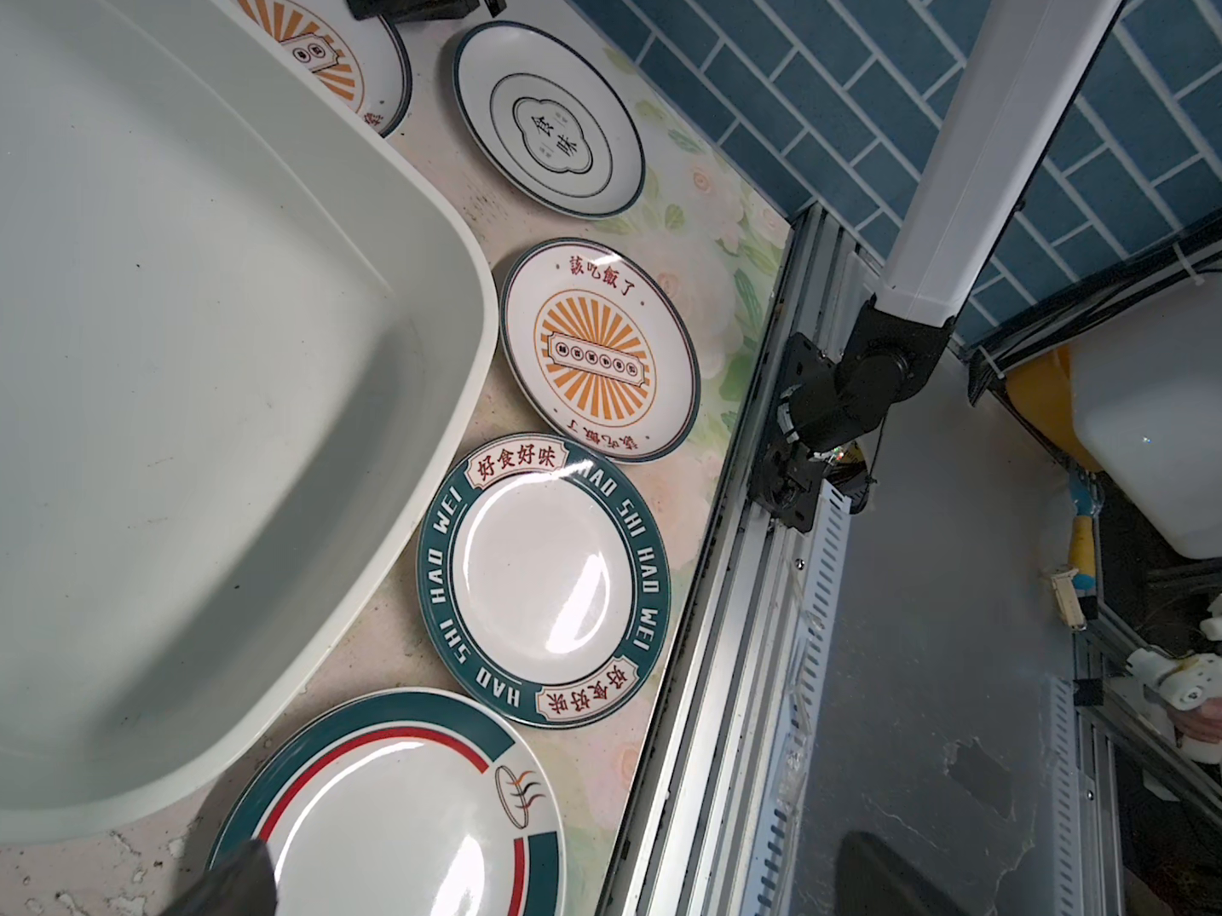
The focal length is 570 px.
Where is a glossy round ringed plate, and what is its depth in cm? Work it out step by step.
Location: (400, 807)
Opposite edges: (217, 841), (562, 841)
Apparent size = 562 - 217 = 345 px
True size ≈ 17.8 cm
Distance = focal length · true size / apparent size = 570 · 17.8 / 345 = 29.4 cm
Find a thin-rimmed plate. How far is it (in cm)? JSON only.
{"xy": [549, 122], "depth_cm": 50.5}
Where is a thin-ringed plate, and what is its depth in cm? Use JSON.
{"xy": [355, 58], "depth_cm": 42.5}
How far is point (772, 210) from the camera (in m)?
0.642
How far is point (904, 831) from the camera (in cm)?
47.9
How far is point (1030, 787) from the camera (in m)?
0.578
